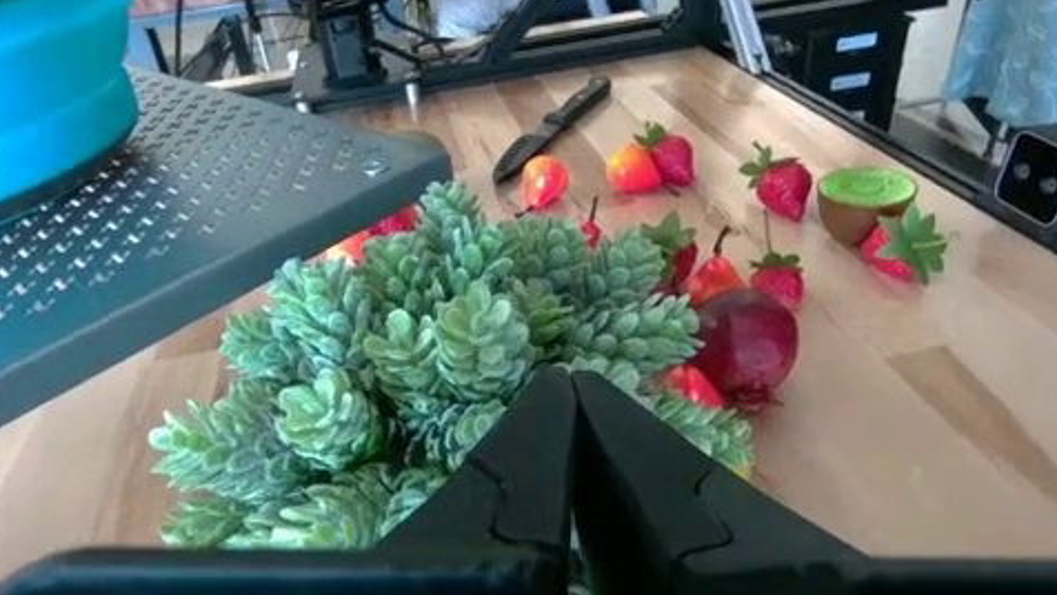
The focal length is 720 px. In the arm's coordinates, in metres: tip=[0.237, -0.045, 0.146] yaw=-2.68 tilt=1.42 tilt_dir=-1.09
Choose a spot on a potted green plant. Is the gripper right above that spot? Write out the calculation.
Potted green plant: at (454, 338)
Going straight down, the gripper lands: below the image
Gap right in the image ≈ -0.022 m
Gap up in the image ≈ 0.040 m
Image right, in the arm's axes = (cos(yaw), sin(yaw)) = (cos(-2.68), sin(-2.68)) = (-0.895, -0.445)
Image up, in the arm's axes = (-sin(yaw), cos(yaw)) = (0.445, -0.895)
Move = gap right × image right + gap up × image up = -0.022 × (-0.895, -0.445) + 0.040 × (0.445, -0.895) = (0.037, -0.026) m
Target = tip + move = (0.237, -0.045) + (0.037, -0.026) = (0.274, -0.071) m
Distance to move = √(0.037² + (-0.026)²) = 0.045 m
Lined up (within 0.02 m)? 0.045 ≥ 0.02, so no
